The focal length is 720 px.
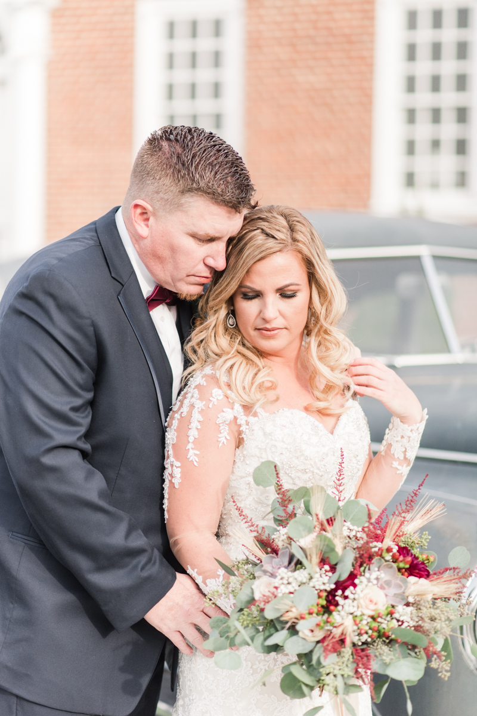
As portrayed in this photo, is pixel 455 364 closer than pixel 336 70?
Yes

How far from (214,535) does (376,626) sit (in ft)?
1.95

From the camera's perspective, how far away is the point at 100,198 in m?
9.32

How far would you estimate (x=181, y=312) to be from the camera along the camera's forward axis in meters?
2.28

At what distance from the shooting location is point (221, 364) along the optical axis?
2.12 meters

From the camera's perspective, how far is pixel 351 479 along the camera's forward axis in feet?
7.11

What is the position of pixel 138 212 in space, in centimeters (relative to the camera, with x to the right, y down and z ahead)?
(-28, -40, 202)

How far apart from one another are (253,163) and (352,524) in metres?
7.65

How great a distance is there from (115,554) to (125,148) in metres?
8.22

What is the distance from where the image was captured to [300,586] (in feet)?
5.00

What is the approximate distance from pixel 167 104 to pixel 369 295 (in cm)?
708

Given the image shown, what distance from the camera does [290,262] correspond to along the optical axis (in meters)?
2.14

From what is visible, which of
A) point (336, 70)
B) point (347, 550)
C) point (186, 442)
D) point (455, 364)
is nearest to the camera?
point (347, 550)

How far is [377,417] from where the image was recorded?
2953 millimetres

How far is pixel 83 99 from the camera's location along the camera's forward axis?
9.26 meters

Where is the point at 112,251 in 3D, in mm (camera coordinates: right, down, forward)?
(-351, -295, 2012)

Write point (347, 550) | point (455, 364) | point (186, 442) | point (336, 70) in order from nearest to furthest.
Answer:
point (347, 550) < point (186, 442) < point (455, 364) < point (336, 70)

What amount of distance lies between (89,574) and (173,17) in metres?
9.17

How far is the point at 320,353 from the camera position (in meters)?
2.29

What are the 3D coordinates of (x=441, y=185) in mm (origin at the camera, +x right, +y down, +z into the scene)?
(2558, -2171, 9109)

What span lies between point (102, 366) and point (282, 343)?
1.87 ft

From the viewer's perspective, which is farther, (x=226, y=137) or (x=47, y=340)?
(x=226, y=137)

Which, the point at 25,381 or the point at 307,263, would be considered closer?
the point at 25,381
